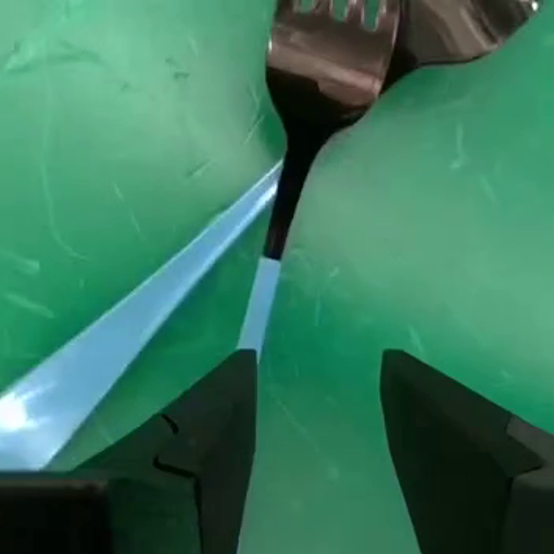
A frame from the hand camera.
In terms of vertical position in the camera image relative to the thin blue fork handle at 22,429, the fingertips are further up.
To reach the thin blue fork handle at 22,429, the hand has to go left.
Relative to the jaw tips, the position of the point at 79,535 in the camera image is lower.
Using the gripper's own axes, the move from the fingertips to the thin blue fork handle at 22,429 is 7.1 cm to the left, 2.0 cm down and 0.7 cm forward.
